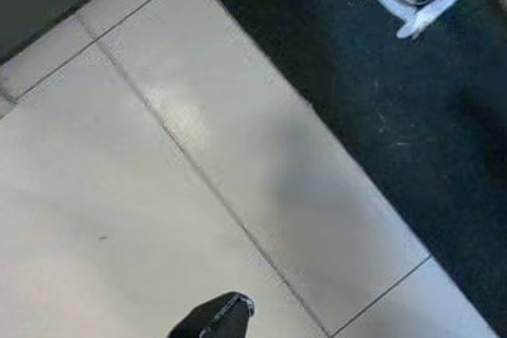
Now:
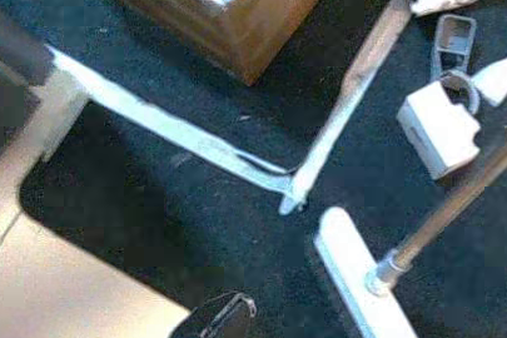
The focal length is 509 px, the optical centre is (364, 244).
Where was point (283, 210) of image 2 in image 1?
[400, 34]
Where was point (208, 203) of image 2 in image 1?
[340, 8]
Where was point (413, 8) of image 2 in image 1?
out of view
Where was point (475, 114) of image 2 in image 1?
out of view
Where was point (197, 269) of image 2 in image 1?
[311, 57]
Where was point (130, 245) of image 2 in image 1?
[266, 22]
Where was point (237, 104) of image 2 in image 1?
out of view
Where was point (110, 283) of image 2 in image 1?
[239, 47]
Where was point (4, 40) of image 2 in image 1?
out of view
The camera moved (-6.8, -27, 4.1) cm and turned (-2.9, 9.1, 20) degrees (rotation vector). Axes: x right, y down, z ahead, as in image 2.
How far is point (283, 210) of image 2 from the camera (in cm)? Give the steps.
Match in image 1: (400, 34)
Lens distortion: small
Without the rotation = (400, 34) rotated by (2.9, -9.1, -20) degrees = (239, 15)
Parallax in y = 15 - 210 = -195 px
Pixels from centre = 15 - 244 = -229 px
Depth = (focal length * move down - pixels from centre * move ahead) / parallax = (509 * (-27) - (-229) * 4.1) / (-195) = (-13743 - (-938.9)) / (-195) = -12804.1 / (-195) = 65.7 cm
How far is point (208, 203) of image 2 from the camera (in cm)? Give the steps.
Match in image 1: (340, 8)
Lens distortion: small
Without the rotation = (340, 8) rotated by (2.9, -9.1, -20) degrees = (168, 6)
Parallax in y = 6 - 203 = -197 px
Pixels from centre = 6 - 244 = -238 px
Depth = (focal length * move down - pixels from centre * move ahead) / parallax = (509 * (-27) - (-238) * 4.1) / (-197) = (-13743 - (-975.8)) / (-197) = -12767.2 / (-197) = 64.8 cm
